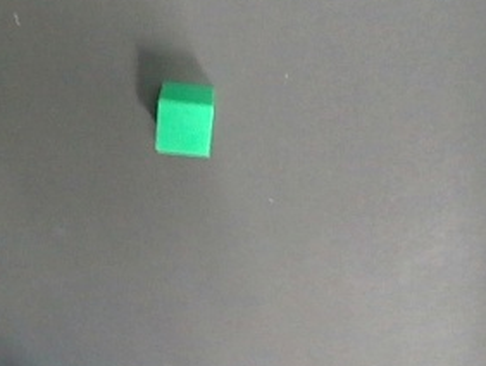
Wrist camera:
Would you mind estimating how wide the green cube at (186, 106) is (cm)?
~3.5 centimeters

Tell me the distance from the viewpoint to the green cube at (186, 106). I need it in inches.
~16.7 inches

